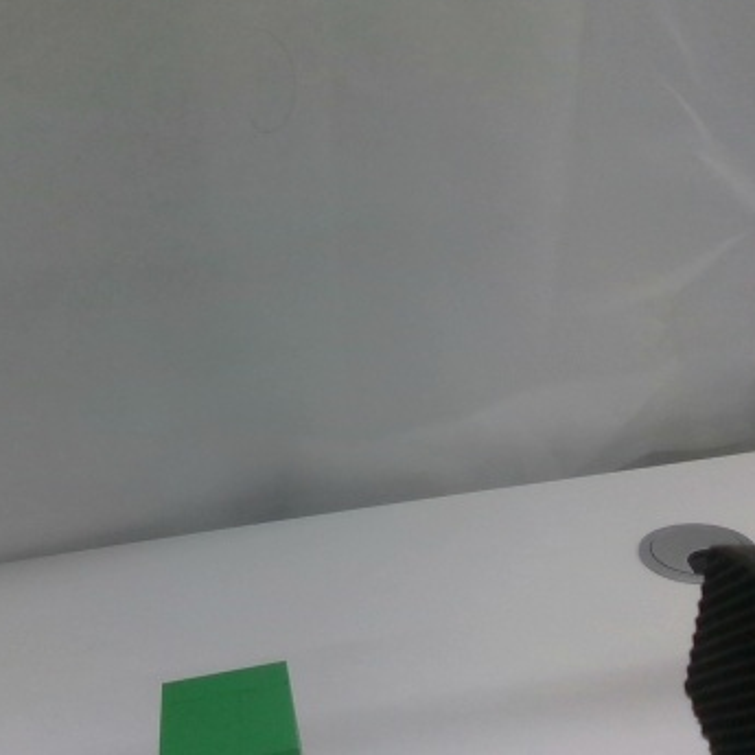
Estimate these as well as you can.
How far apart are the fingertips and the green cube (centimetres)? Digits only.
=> 28
